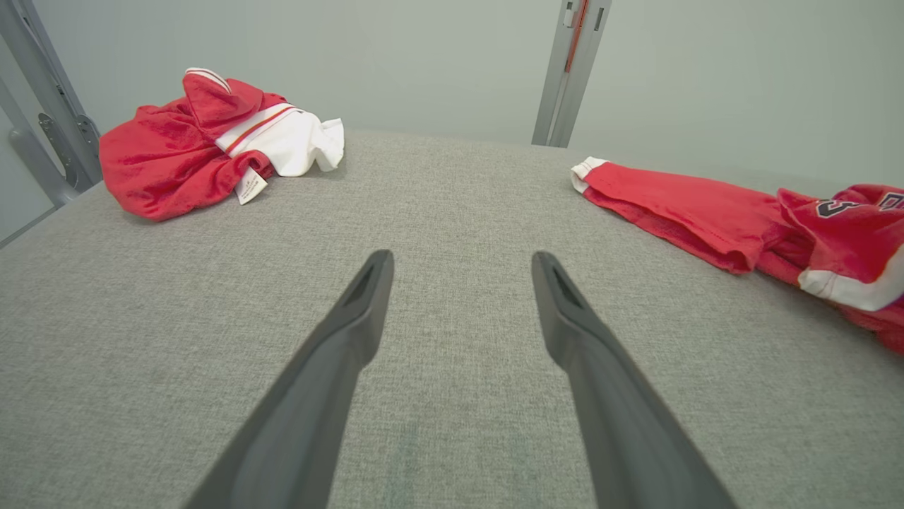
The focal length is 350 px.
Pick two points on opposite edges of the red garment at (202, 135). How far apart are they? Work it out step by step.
Actual size ≈ 17.9 cm
Edge pixels: (105, 183), (282, 97)
Apparent size = √((282 - 105)² + (183 - 97)²) = 197 px
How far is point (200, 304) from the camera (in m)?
0.196
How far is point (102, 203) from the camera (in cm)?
27.4
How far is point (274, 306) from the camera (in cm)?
19.8
